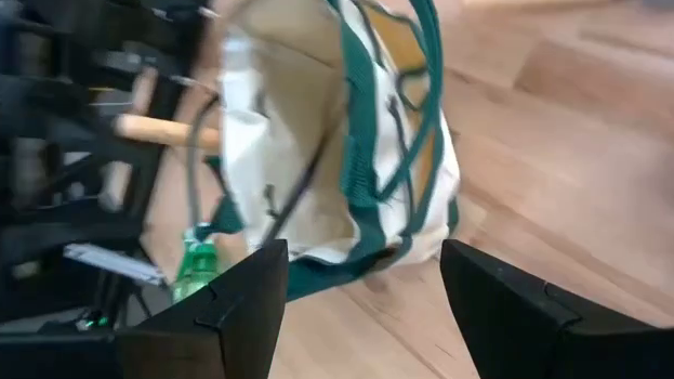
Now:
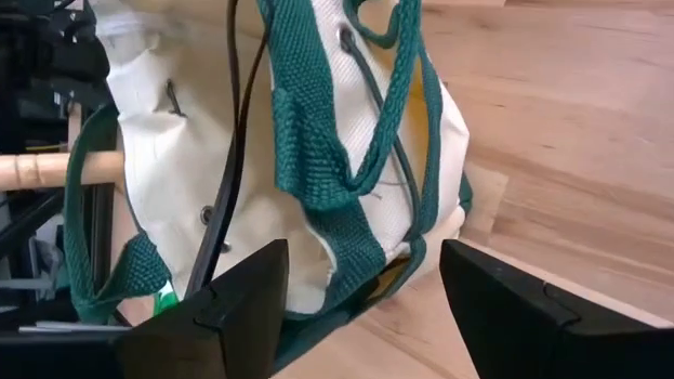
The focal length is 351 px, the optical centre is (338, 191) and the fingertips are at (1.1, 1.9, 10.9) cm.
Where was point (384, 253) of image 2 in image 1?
[385, 239]
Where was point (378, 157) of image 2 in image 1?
[396, 182]
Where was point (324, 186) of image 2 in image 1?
[361, 193]
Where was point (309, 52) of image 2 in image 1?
[370, 113]
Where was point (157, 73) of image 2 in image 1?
[254, 83]
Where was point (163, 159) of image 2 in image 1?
[249, 145]
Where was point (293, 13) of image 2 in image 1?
[365, 87]
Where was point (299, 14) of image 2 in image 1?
[368, 88]
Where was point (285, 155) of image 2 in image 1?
[345, 172]
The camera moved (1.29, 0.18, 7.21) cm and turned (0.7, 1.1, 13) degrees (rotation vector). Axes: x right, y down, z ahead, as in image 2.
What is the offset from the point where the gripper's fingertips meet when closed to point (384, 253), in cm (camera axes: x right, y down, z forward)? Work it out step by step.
Same point in image 1: (385, 239)
Lens distortion: small, but the shift is too small to rely on once the turn is undone
Depth by eye ≈ 11.9 cm
Right of the camera = (x − centre x) × depth / focal length = (384 − 338) × 11.9 / 351 = 1.6 cm
Down from the camera = (y − centre y) × depth / focal length = (253 − 191) × 11.9 / 351 = 2.1 cm
From the fingertips = (right, down, depth) − fingertips = (1.6, 2.1, 11.9) − (1.1, 1.9, 10.9) = (0.5, 0.2, 1.0) cm
Between the fingers? maybe
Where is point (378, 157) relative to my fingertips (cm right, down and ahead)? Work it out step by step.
Same point in image 1: (396, 182)
Lens distortion: small
Corrected for the turn = (396, 182) rotated by (-0.7, -1.1, -13) degrees = (386, 174)
Parallax in y = 174 − 157 = 17 px
Pixels from centre = 174 − 191 = -17 px
Depth = (focal length × move down − pixels from centre × move ahead) / parallax = (351 × 0.18 − (-17) × 7.21) / 17 = (63.18 − (-122.57)) / 17 = 185.75 / 17 = 10.9 cm
Right of the camera = (x − centre x) × depth / focal length = (378 − 338) × 10.9 / 351 = 1.2 cm
Down from the camera = (y − centre y) × depth / focal length = (157 − 191) × 10.9 / 351 = -1.1 cm
From the fingertips = (right, down, depth) − fingertips = (1.2, -1.1, 10.9) − (1.1, 1.9, 10.9) = (0.1, -3.0, 0.0) cm
Between the fingers? no
